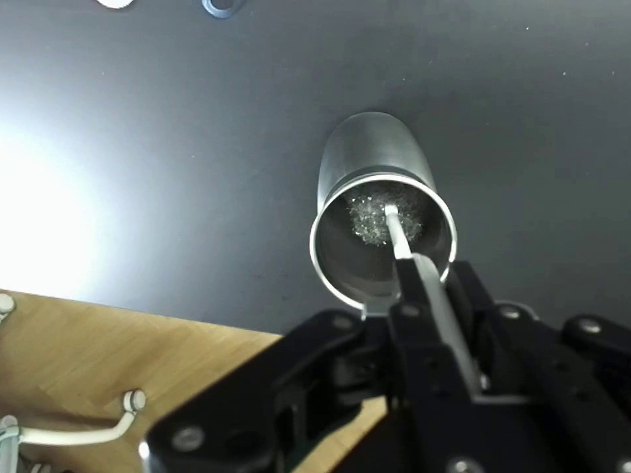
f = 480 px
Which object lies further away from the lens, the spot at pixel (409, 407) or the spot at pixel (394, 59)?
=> the spot at pixel (394, 59)
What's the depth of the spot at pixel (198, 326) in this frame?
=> 146.2 cm
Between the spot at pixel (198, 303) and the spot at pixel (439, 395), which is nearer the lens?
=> the spot at pixel (439, 395)
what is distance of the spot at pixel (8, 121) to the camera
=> 50.7 cm
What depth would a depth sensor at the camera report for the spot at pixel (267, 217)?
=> 52.2 cm
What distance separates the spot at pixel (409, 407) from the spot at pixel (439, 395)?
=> 0.6 cm
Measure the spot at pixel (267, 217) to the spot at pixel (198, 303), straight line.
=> 13.6 cm
